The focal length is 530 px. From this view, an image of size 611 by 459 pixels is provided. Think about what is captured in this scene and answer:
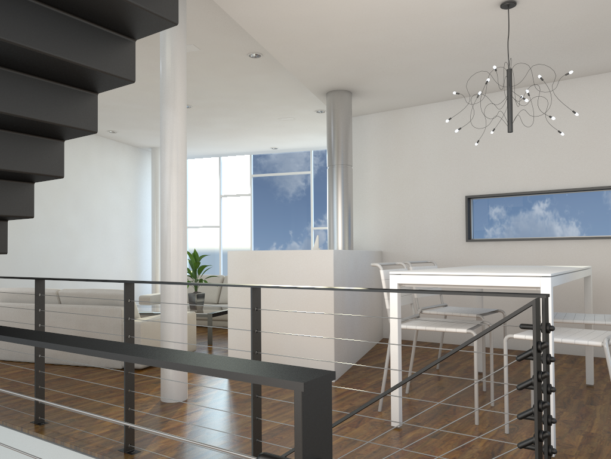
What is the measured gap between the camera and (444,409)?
2.76m

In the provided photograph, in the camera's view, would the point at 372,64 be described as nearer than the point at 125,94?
Yes

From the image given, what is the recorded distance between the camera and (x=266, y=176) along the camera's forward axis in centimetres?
832

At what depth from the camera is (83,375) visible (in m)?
3.61

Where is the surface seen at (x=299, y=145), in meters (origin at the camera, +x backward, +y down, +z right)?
(-7.71, -1.42, -0.08)

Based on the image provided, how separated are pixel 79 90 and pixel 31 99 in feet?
0.69

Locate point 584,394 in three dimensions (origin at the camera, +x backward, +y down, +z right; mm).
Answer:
(-3037, 864, 1602)

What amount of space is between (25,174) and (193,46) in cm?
218

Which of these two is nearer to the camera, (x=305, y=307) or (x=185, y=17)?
(x=185, y=17)

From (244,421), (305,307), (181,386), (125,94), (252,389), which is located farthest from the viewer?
(125,94)

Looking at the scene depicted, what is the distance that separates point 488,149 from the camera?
4590 mm

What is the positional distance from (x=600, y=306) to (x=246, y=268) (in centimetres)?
275

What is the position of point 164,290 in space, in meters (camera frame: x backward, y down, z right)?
(-2.95, 0.26, -0.78)

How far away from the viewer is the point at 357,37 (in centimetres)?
340

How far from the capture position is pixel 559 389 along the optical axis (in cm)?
314

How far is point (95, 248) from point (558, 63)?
223 inches

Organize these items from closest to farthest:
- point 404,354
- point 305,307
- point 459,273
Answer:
point 459,273
point 305,307
point 404,354

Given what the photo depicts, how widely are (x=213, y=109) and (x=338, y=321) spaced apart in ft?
10.7

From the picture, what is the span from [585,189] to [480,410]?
2316 millimetres

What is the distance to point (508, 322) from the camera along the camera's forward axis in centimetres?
448

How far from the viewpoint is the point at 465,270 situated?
2.60 m

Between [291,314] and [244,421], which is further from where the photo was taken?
[291,314]

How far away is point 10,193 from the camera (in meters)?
2.40
